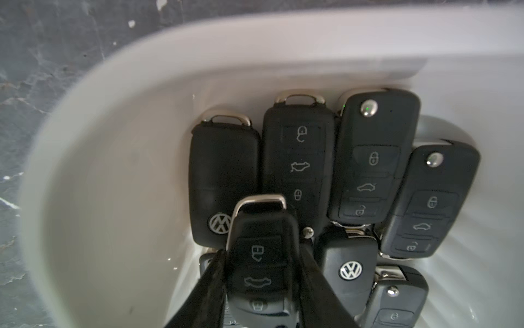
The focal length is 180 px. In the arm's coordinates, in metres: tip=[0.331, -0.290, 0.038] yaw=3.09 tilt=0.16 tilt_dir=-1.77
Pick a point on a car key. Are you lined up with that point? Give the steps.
Car key: pixel (262, 267)
Going straight down, the gripper lands at: (261, 260)
Gap right in the picture ~ 0.000 m
Gap up in the picture ~ 0.015 m, ignoring height (the point only appears below the landing spot because of the viewpoint)
Picture right, in the arm's axes = (cos(yaw), sin(yaw)) = (cos(3.09), sin(3.09)) = (-0.999, 0.052)
Picture up, in the arm's axes = (-sin(yaw), cos(yaw)) = (-0.052, -0.999)
Move = gap right * picture right + gap up * picture up = 0.000 * (-0.999, 0.052) + 0.015 * (-0.052, -0.999) = (-0.001, -0.015) m
New position = tip + move = (0.331, -0.290) + (-0.001, -0.015) = (0.330, -0.305) m
Distance to move = sqrt((-0.001)**2 + (-0.015)**2) = 0.015 m
Lined up (within 0.02 m)? 0.015 < 0.02, so yes
